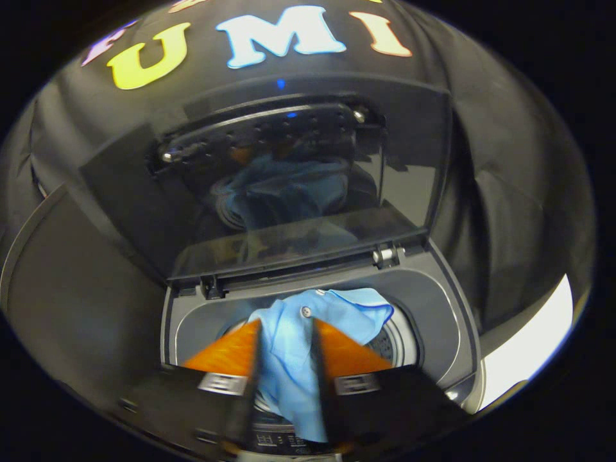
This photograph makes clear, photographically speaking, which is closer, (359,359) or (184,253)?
(359,359)

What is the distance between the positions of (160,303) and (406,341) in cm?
36.0

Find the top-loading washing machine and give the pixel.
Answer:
(444, 308)

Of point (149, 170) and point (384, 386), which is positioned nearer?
point (384, 386)

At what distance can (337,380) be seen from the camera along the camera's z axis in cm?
6.2

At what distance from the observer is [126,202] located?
159 millimetres

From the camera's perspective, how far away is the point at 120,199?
15.4 cm

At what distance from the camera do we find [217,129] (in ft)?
0.450

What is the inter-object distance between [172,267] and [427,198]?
13.23 inches

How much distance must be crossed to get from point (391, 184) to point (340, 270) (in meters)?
0.128

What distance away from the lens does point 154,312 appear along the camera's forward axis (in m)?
0.226

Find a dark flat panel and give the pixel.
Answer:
[69, 301]

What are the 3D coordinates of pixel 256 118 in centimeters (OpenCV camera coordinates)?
(-3.8, -10.1, 13.7)

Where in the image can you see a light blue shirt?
(293, 359)

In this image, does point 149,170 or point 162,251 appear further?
point 162,251

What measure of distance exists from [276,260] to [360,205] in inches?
4.90

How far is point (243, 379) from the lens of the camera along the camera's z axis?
2.45 inches

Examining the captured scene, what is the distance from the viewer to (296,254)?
0.809 feet

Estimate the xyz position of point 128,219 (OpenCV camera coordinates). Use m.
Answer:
(-0.203, -0.018, 0.174)

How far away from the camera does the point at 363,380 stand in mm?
61
